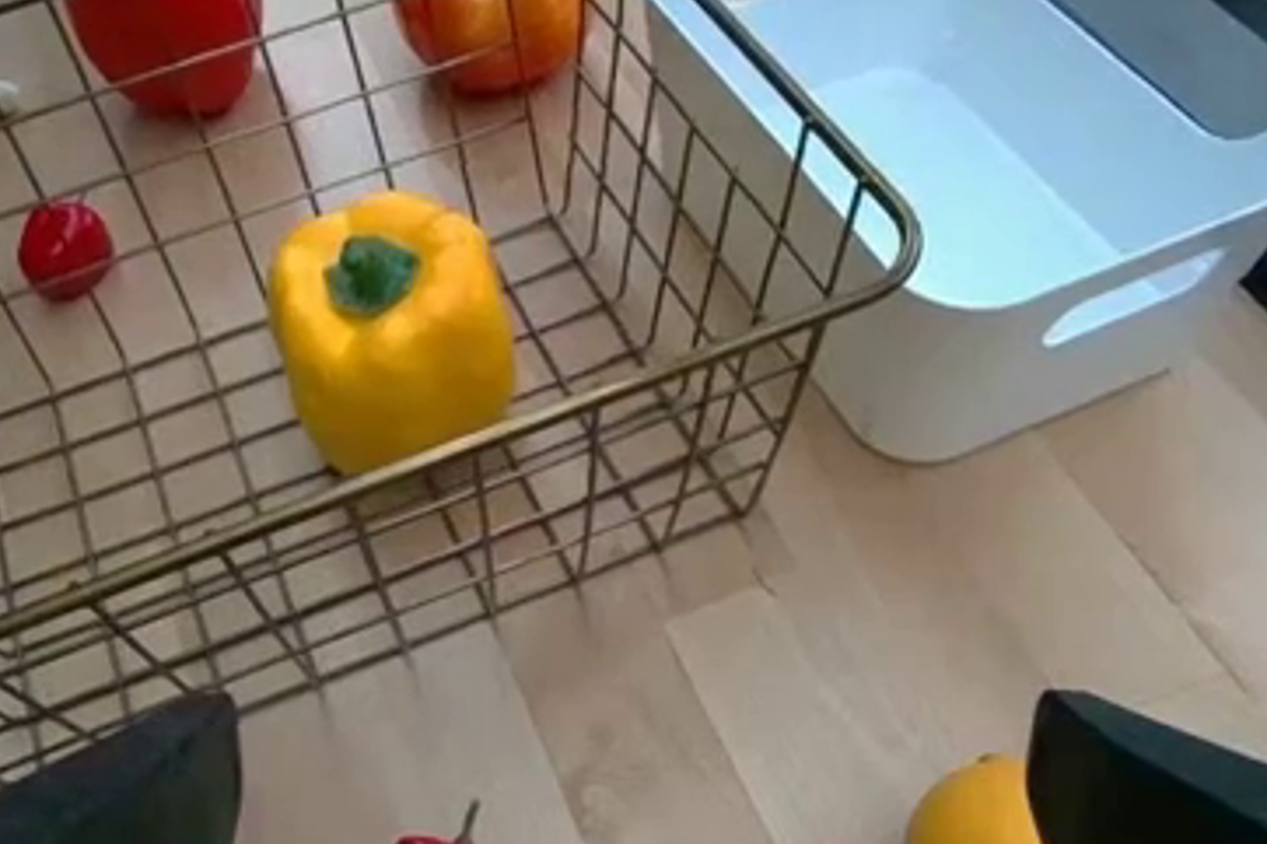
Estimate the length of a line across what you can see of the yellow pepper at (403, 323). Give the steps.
Physical size ≈ 6.5 cm
Edge pixels: (285, 357), (500, 296)
Apparent size = √((500 - 285)² + (357 - 296)²) = 223 px
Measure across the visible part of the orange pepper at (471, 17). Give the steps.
Physical size ≈ 7.3 cm
Edge pixels: (400, 17), (579, 17)
Apparent size = 579 - 400 = 179 px
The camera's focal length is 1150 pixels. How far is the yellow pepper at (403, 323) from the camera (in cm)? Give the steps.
Depth = focal length · physical size / apparent size = 1150 · 6.5 / 223 = 33.5 cm
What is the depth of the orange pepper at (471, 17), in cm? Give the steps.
Depth = focal length · physical size / apparent size = 1150 · 7.3 / 179 = 46.9 cm
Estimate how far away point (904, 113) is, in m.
0.456
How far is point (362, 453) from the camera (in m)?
0.345
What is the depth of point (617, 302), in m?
0.419
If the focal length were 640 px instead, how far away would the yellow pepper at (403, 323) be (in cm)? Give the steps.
Depth = focal length · physical size / apparent size = 640 · 6.5 / 223 = 18.7 cm
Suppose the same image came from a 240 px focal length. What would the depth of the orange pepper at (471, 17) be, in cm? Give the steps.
Depth = focal length · physical size / apparent size = 240 · 7.3 / 179 = 9.8 cm
